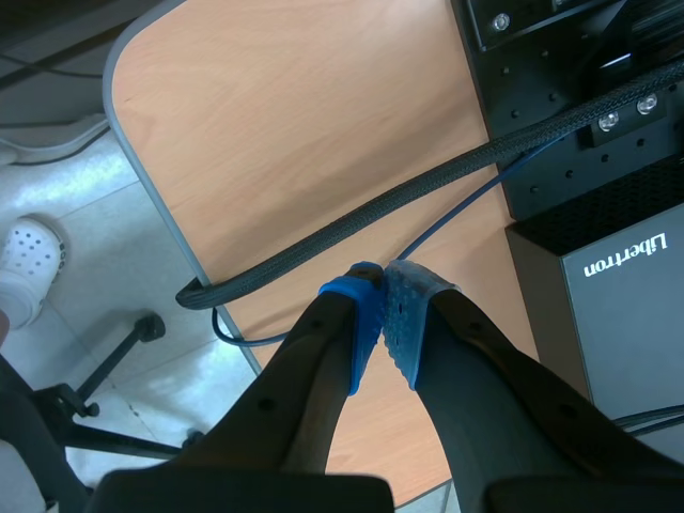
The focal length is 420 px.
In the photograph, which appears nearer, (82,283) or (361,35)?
(361,35)

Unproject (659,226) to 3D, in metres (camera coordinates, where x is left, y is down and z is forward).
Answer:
(-0.204, -0.025, 0.269)

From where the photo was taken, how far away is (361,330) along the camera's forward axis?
11.1cm

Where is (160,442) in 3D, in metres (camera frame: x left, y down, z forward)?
(0.544, 0.527, 1.230)

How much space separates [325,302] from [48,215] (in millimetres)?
1126

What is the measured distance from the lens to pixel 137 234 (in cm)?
101.9

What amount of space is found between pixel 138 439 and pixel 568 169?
120.5cm

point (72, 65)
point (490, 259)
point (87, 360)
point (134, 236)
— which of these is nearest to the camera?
point (490, 259)

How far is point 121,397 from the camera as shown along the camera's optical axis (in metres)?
1.167

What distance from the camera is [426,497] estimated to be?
43.8 cm

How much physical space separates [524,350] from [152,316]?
0.966 m

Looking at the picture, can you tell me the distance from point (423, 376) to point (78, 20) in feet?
1.648

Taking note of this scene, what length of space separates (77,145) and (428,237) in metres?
0.930

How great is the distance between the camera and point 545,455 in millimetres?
62

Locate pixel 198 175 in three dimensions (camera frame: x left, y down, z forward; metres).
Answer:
(0.104, -0.063, 0.298)

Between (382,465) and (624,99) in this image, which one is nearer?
(624,99)

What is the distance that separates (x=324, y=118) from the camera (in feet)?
0.971

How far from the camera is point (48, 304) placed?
1052 mm

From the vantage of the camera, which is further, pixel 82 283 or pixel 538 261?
pixel 82 283

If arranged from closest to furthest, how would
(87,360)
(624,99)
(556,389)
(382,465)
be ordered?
(556,389) → (624,99) → (382,465) → (87,360)

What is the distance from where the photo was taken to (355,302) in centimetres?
10.5

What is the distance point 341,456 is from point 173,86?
13.72 inches

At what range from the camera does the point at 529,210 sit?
13.06 inches
